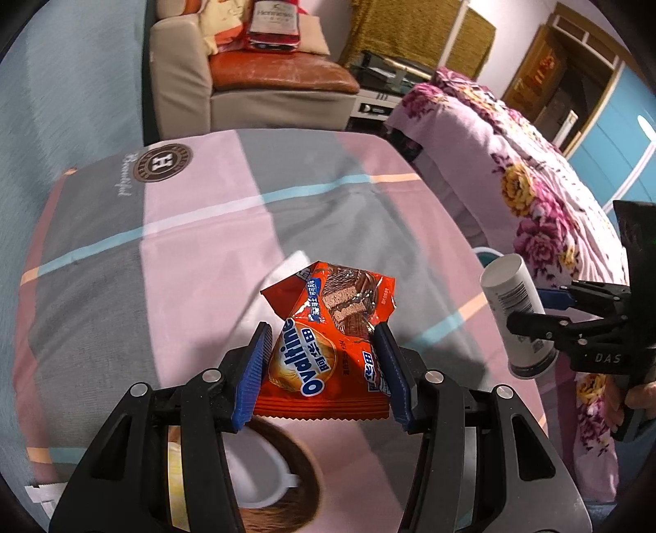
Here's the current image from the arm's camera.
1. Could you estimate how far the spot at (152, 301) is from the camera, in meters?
about 0.177 meters
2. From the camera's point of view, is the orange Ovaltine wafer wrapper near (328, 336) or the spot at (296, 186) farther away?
the spot at (296, 186)
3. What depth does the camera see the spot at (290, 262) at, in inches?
about 8.7 inches
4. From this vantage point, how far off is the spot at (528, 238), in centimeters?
about 40.6 centimeters
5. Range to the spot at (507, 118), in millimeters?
about 650 millimeters
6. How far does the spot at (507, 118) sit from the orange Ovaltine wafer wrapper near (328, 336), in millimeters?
about 1095 millimeters
